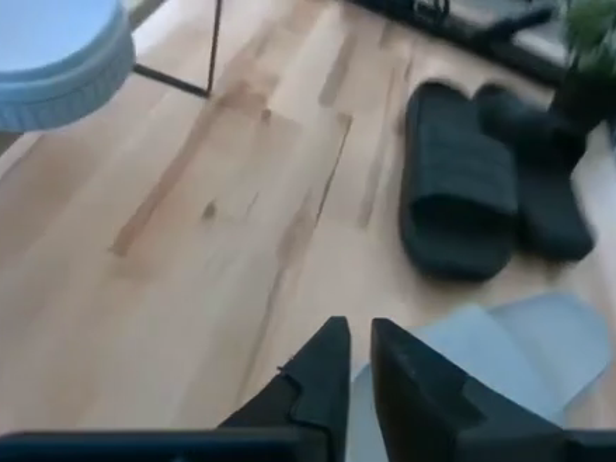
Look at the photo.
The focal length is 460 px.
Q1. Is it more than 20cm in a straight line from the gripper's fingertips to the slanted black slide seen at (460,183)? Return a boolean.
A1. true

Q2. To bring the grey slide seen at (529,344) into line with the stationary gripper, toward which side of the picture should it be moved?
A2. left

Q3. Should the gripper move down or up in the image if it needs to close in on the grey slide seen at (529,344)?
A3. down

